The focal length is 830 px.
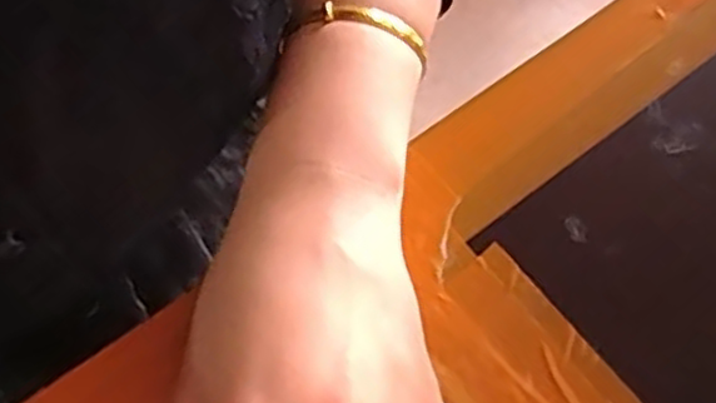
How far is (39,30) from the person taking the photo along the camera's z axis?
0.714 ft

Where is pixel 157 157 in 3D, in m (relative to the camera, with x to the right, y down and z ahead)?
(-0.063, -0.015, 0.277)

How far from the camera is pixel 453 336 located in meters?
0.287

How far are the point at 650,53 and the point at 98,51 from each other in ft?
0.697

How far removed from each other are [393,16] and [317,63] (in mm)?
35

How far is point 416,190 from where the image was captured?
0.309 m

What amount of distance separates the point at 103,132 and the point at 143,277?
0.146 metres

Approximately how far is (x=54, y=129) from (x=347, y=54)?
0.094 m

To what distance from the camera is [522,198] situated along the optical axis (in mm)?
307

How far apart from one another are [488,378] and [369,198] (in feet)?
0.238

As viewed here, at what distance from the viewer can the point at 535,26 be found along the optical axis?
3.948ft

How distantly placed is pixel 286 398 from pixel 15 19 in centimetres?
11.7

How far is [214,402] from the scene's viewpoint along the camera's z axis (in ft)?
0.786

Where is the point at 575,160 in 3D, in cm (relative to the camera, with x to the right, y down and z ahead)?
(8.4, -1.6, 31.4)

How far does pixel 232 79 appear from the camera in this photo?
0.903 ft

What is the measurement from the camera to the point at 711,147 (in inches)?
12.30

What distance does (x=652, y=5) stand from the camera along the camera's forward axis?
336 millimetres

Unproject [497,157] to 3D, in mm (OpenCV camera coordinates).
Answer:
(54, -17, 316)
